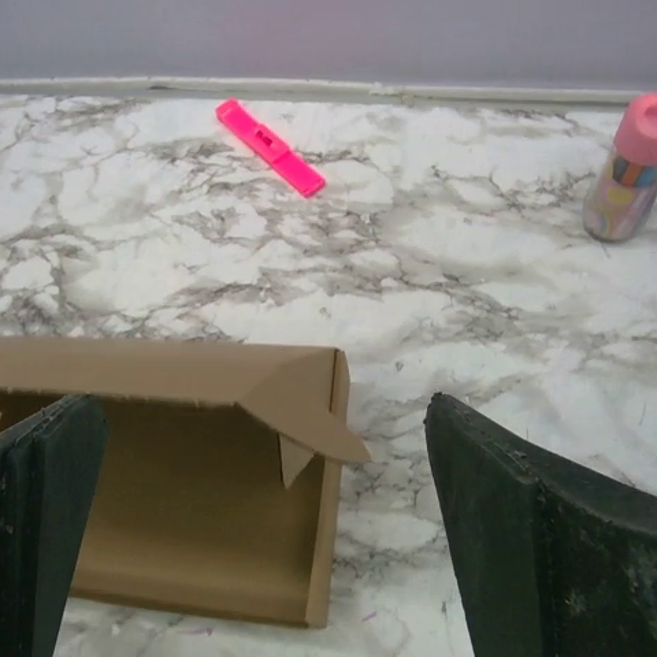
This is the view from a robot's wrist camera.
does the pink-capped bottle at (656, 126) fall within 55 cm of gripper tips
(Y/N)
Y
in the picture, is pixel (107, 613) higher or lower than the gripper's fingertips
lower
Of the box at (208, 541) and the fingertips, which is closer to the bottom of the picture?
the box at (208, 541)
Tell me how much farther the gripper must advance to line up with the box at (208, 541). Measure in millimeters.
83
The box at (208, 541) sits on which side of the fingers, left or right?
left
